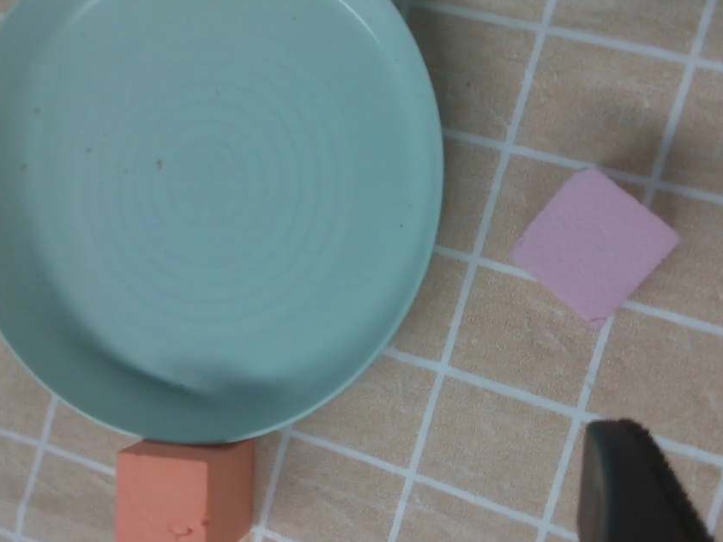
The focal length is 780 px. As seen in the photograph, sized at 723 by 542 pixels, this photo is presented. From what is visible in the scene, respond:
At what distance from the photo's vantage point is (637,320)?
0.250 meters

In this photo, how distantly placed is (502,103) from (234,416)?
14.4 cm

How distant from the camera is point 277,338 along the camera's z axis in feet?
0.934

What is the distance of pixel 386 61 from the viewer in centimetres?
26.8

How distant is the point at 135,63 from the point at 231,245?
79 millimetres

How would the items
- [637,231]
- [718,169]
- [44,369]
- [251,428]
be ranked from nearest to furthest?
[637,231] → [718,169] → [251,428] → [44,369]

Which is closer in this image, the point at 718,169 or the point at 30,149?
the point at 718,169

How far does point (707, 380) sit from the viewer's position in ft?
0.802

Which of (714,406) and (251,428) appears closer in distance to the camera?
(714,406)

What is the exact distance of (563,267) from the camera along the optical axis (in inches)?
8.83

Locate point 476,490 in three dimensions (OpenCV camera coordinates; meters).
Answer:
(0.040, 0.076, 0.265)

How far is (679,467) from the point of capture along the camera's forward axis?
247 mm

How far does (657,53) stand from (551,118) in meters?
0.038

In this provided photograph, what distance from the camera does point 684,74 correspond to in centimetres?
24.7

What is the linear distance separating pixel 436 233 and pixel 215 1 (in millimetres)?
123

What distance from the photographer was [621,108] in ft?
0.827

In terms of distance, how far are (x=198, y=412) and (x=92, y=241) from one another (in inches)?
3.17

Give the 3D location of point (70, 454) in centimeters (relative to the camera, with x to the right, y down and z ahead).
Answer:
(-11.5, 7.3, 31.1)

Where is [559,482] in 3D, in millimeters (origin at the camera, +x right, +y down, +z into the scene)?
(66, 71, 257)

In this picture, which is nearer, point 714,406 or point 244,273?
point 714,406

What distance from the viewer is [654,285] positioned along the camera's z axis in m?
0.249

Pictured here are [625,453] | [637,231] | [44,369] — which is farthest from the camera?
[44,369]

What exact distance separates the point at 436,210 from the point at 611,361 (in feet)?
0.250
